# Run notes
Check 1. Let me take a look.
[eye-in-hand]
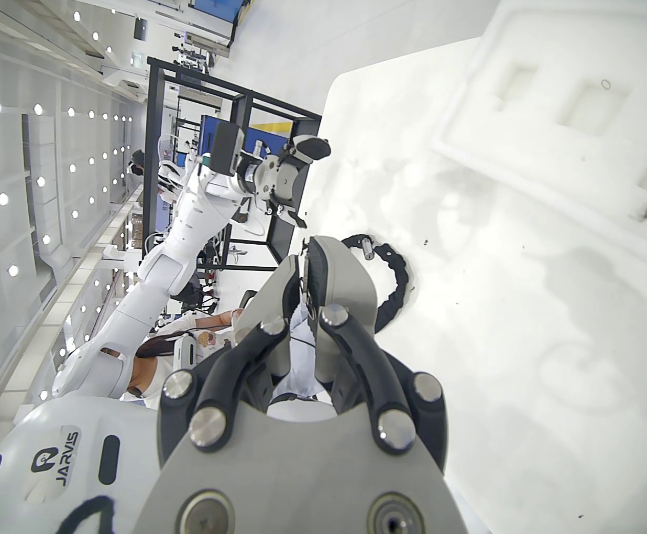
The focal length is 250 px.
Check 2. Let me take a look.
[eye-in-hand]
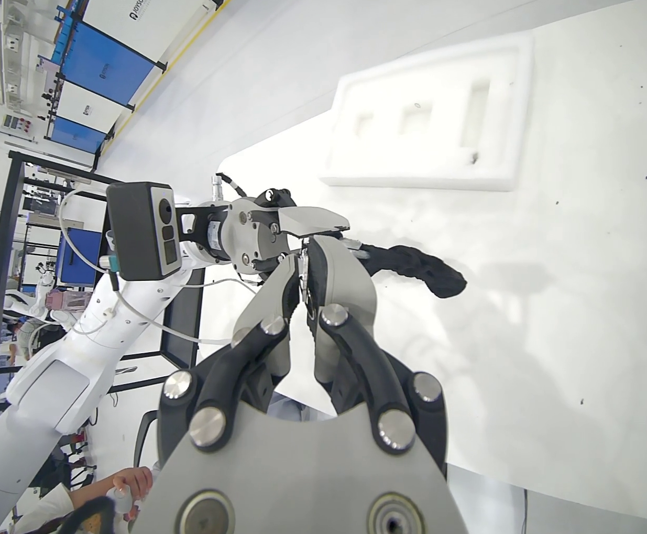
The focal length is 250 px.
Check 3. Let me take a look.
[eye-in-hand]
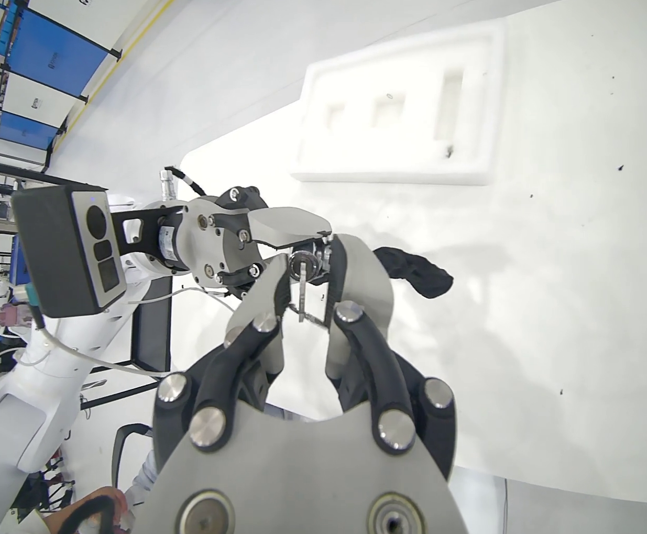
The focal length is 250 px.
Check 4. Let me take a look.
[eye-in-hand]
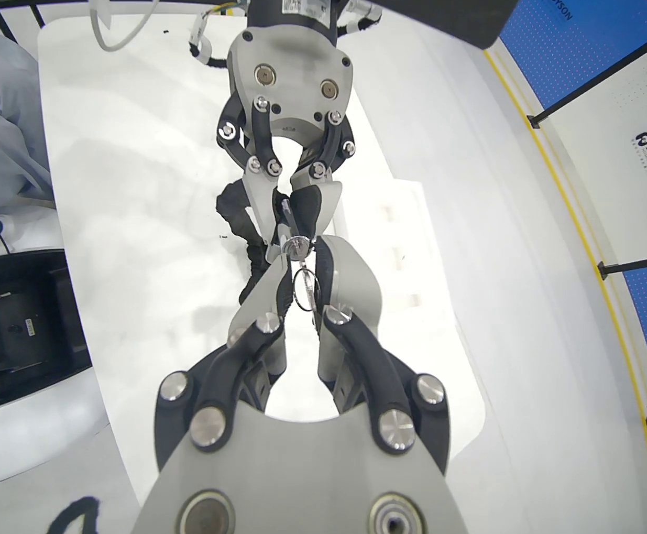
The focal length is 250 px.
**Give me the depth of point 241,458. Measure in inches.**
2.1

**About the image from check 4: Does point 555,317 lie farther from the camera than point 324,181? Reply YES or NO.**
YES

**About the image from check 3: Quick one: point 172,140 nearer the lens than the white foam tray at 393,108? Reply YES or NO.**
NO

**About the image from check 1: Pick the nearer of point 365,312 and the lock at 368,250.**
point 365,312

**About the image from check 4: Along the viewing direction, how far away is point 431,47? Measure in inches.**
70.2

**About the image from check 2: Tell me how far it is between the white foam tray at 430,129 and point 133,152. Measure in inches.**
165.1

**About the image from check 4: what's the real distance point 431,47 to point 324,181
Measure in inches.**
96.4

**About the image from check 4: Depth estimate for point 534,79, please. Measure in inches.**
81.7

